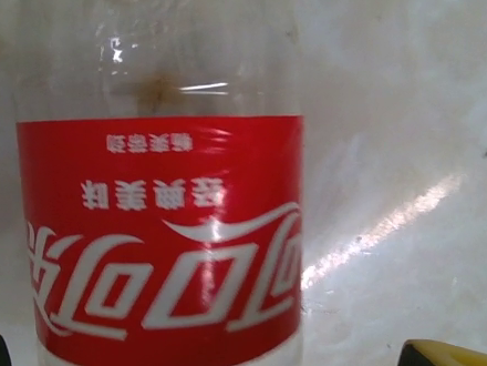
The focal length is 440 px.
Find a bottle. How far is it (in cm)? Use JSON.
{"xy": [161, 123], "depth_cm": 6.8}
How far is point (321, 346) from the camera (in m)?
0.15
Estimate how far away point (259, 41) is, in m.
0.13
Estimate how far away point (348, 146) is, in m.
0.14
